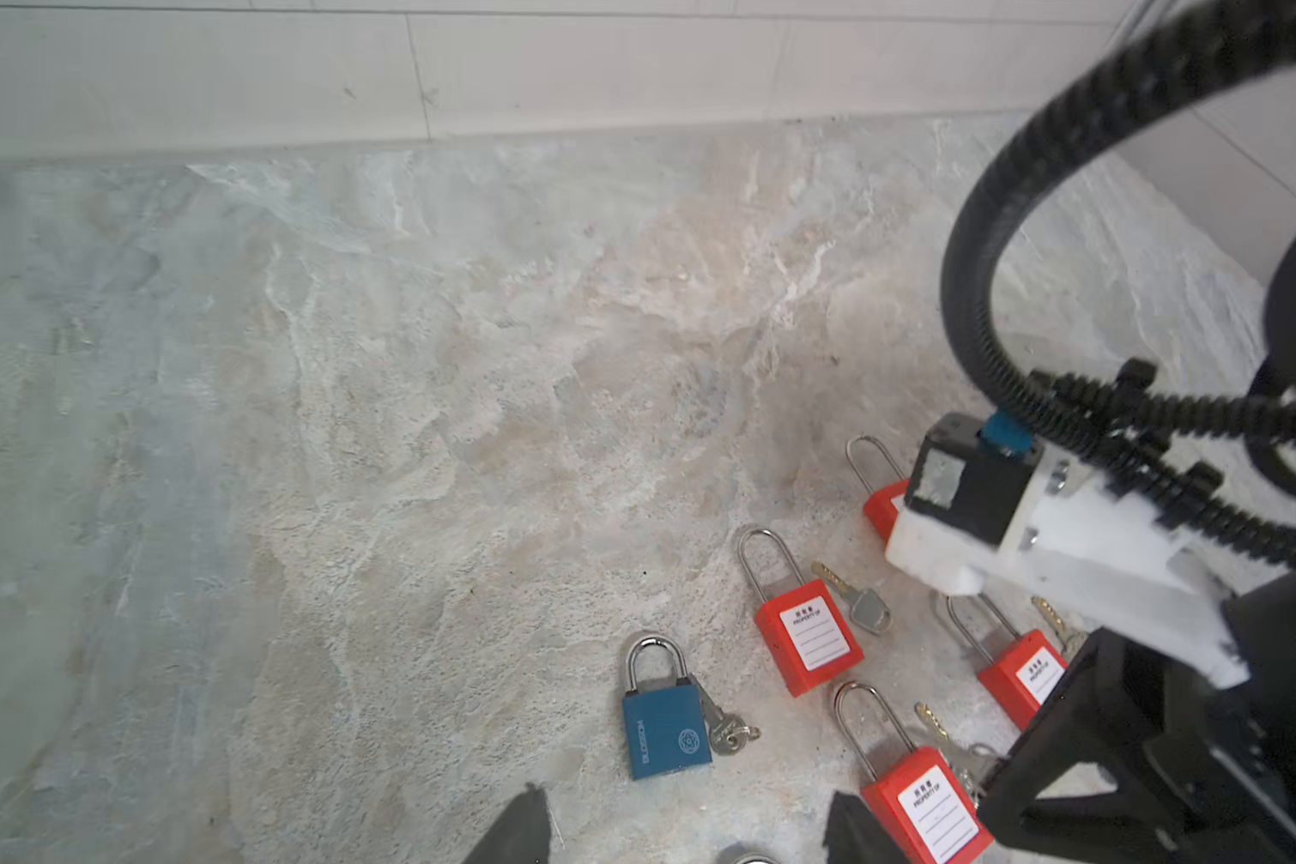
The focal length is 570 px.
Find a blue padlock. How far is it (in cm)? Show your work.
Pixel: (664, 725)
Endpoints: (622, 711), (700, 697)
Size in pixels = sqrt((700 - 622)^2 + (711 - 697)^2) = 79 px
True size ≈ 3.7 cm
Distance = focal length * true size / size in pixels = 570 * 3.7 / 79 = 26.7 cm
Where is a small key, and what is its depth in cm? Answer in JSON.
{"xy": [864, 607], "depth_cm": 33.1}
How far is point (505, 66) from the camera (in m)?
0.478
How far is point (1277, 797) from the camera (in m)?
0.127
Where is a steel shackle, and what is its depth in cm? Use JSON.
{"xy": [750, 860], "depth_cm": 26.1}
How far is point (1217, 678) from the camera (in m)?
0.142
